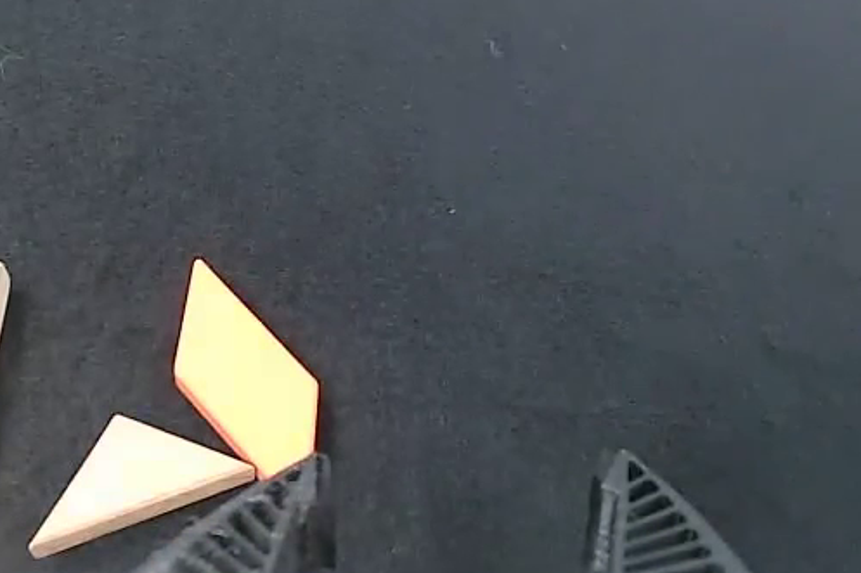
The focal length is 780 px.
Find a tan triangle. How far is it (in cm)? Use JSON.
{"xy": [132, 482], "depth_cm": 16.8}
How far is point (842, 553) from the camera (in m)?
0.183
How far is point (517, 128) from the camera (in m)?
0.241
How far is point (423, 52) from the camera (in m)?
0.252
